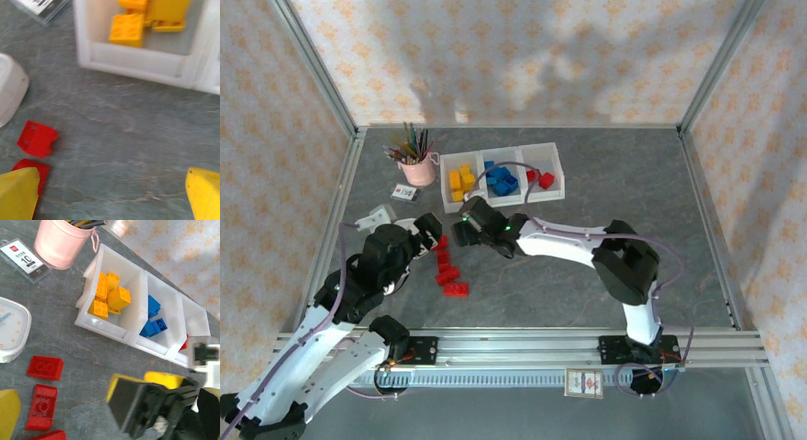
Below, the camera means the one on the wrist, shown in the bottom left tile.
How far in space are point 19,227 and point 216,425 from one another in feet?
1.523

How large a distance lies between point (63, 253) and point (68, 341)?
0.174 meters

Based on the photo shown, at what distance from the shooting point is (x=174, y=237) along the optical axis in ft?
1.839

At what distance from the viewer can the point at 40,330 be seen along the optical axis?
12.60 inches

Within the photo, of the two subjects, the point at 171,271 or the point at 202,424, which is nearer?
the point at 202,424

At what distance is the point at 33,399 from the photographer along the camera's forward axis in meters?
0.262

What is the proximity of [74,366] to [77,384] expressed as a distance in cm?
3.3

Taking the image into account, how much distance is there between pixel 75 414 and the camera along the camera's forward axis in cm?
29.8

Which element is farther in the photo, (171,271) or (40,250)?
(171,271)

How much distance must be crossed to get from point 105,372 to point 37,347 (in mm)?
139

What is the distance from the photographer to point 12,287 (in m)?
0.322

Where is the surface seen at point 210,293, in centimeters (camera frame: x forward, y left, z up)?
(69.6, -38.4, 14.0)

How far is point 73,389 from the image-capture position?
1.028ft

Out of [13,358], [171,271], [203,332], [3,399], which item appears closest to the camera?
[3,399]

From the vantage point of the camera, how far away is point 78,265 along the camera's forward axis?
431 mm

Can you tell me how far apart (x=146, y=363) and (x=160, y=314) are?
0.485 feet

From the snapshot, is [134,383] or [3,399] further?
[134,383]

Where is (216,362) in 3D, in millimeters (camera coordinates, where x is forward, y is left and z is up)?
(175, -102, -31)

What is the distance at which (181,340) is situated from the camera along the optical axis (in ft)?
1.373

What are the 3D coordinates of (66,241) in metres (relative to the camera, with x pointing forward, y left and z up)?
(0.331, 0.080, 0.163)

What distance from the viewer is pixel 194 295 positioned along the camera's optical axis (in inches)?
28.28

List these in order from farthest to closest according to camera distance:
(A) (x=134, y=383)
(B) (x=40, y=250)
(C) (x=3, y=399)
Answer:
1. (B) (x=40, y=250)
2. (A) (x=134, y=383)
3. (C) (x=3, y=399)

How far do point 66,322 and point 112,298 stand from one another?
0.359ft
